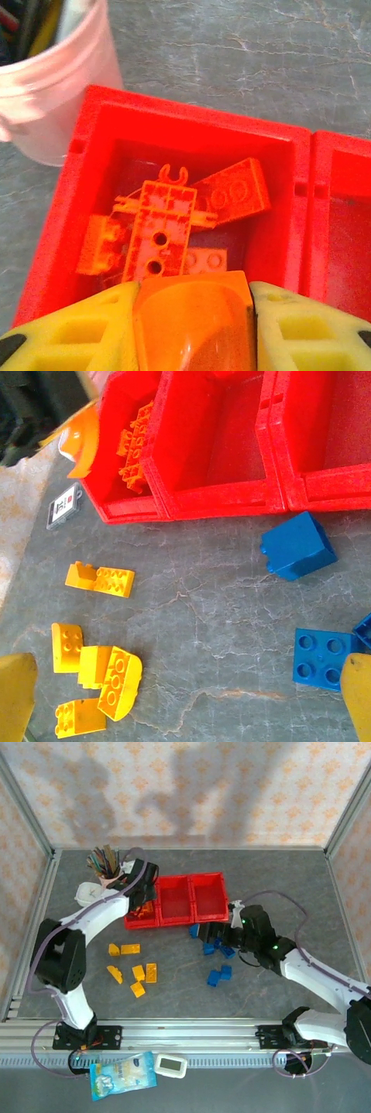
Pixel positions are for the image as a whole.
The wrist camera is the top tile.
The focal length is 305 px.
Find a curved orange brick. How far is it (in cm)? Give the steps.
Position in the image: (192, 328)
Endpoints: (133, 321), (254, 321)
Apparent size = 254 - 133 = 121 px
Actual size: about 2.9 cm
Depth = focal length * actual size / apparent size = 305 * 2.9 / 121 = 7.3 cm
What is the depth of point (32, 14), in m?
0.13
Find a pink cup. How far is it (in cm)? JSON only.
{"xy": [46, 93], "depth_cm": 13.8}
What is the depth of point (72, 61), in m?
0.13
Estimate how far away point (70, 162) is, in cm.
14.3
